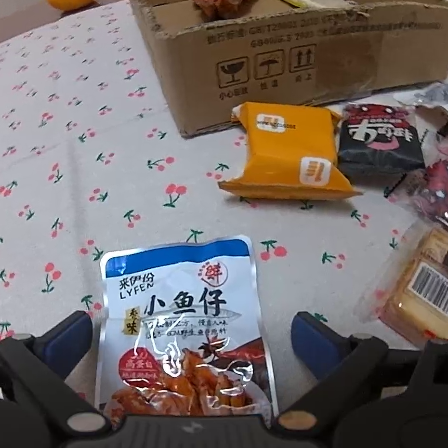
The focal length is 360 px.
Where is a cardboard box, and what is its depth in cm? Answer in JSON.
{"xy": [277, 54], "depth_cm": 19.5}
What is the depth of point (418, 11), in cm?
18.0
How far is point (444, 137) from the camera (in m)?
0.209
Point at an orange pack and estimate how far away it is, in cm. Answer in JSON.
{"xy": [291, 141], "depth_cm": 18.2}
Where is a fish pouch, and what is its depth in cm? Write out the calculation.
Pixel: (181, 339)
Opposite edges: (101, 331), (261, 330)
Apparent span = √((261 - 101)² + (331 - 330)²) = 160 px
Physical span ≈ 7.4 cm
Distance from the camera = focal length × physical span / apparent span = 360 × 7.4 / 160 = 16.6 cm
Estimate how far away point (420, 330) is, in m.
0.131
